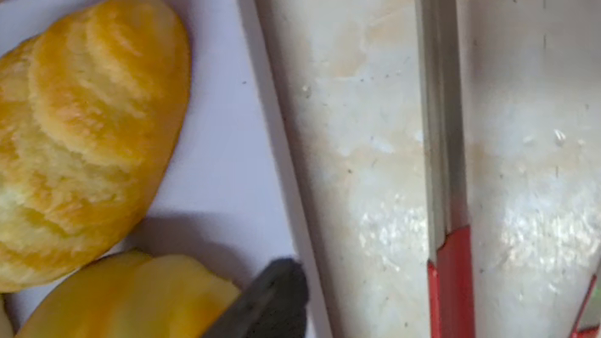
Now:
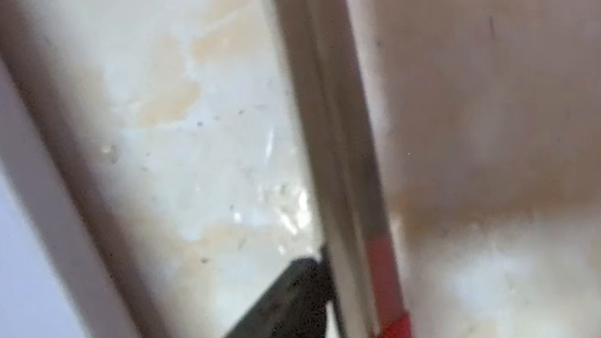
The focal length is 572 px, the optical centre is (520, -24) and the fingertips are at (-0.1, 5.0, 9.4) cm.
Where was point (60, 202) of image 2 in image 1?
[277, 118]
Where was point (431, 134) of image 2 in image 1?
[499, 108]
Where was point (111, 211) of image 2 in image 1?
[299, 129]
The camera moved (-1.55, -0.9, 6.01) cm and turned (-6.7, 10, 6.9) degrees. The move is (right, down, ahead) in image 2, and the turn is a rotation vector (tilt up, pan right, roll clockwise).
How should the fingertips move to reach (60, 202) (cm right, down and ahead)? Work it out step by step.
Match in image 1: (277, 118)
Lens distortion: small
Without the rotation = (277, 118) rotated by (6.7, -10, -6.9) degrees = (174, 94)
Shift in x = 174 - 60 = 114 px
Pixels from centre = 174 - 520 = -346 px
Depth = (focal length × move right - pixels from centre × move ahead) / shift = (572 × (-1.55) - (-346) × 6.01) / 114 = (-886.6 - (-2079.46)) / 114 = 1192.86 / 114 = 10.5 cm
Right of the camera ≈ -8.5 cm
Down from the camera ≈ 3.9 cm
Offset = (right, down, depth) - fingertips = (-8.5, 3.9, 10.5) - (-0.1, 5.0, 9.4) = (-8.4, -1.1, 1.1) cm
Is that point where the fingertips would close? no
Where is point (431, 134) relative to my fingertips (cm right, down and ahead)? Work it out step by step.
Match in image 1: (499, 108)
Lens distortion: small
Without the rotation = (499, 108) rotated by (6.7, -10, -6.9) degrees = (411, 49)
Shift in y = 49 - 134 = -85 px
Pixels from centre = 49 - (-24) = 73 px
Depth = (focal length × move down - pixels from centre × move ahead) / shift = (572 × (-0.9) - 73 × 6.01) / (-85) = (-514.8 - 438.73) / (-85) = -953.53 / (-85) = 11.2 cm
Right of the camera ≈ -1.7 cm
Down from the camera ≈ 2.9 cm
Offset = (right, down, depth) - fingertips = (-1.7, 2.9, 11.2) - (-0.1, 5.0, 9.4) = (-1.6, -2.1, 1.8) cm
Is that point where the fingertips would close? no
